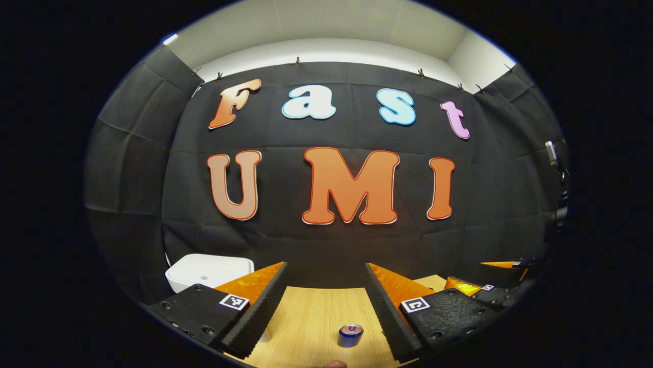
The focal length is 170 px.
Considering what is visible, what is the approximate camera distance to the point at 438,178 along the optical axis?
599mm

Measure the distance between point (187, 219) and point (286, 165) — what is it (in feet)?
2.067

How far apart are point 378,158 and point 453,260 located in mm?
778

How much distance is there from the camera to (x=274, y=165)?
639mm

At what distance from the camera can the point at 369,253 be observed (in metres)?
0.627

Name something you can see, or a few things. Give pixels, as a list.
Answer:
- wooden table [316, 312]

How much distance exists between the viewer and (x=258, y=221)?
0.627 metres

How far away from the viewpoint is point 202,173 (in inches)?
25.50

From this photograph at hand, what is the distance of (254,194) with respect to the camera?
62.9 centimetres

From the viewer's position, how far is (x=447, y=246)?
60.7cm

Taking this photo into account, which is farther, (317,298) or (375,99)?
(375,99)

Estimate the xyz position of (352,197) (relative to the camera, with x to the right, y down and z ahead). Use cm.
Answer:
(10.1, 4.6, 61.5)

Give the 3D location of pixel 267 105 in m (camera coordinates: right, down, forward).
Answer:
(-0.295, -0.460, 0.691)

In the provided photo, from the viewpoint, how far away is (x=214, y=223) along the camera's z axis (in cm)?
63.0

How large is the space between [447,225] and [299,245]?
2.274 ft

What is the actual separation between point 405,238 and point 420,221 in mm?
105
